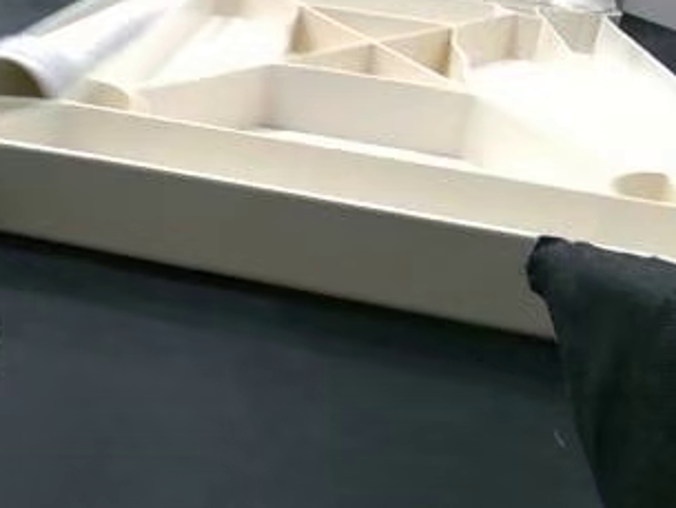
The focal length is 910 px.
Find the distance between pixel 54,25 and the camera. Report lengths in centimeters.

42.5cm

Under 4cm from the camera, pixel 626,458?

No

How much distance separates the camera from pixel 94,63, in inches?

15.4in

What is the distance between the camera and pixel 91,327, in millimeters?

263mm

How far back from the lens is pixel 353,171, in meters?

0.308m

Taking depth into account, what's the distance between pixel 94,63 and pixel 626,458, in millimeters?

344mm

